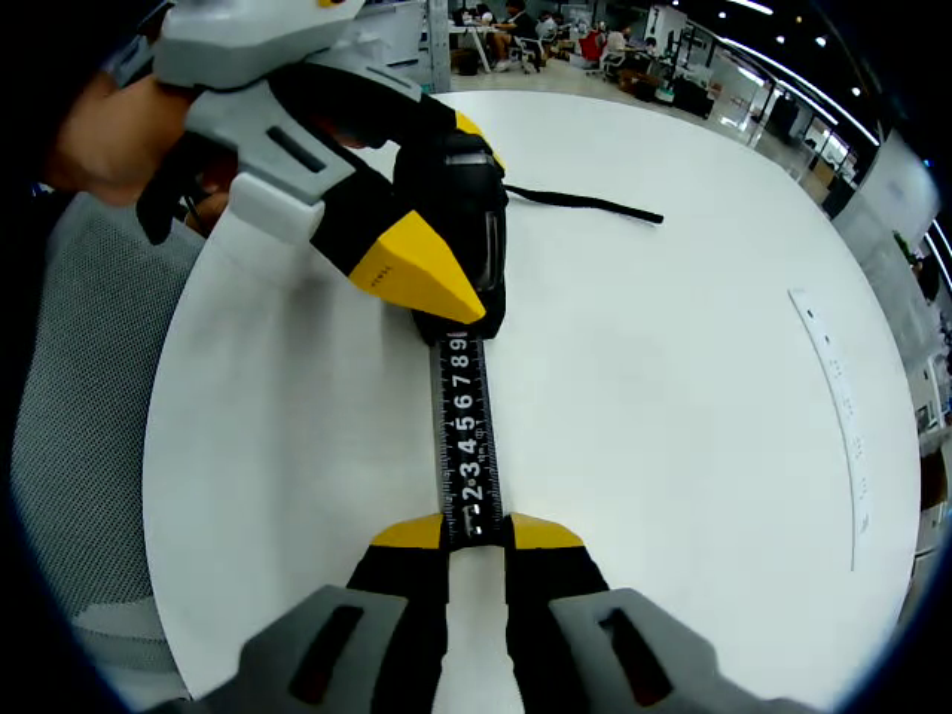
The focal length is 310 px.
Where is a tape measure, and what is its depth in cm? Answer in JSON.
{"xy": [473, 513], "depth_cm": 11.0}
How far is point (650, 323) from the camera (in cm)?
16.5
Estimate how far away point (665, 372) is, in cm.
15.2
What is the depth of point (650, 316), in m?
0.167
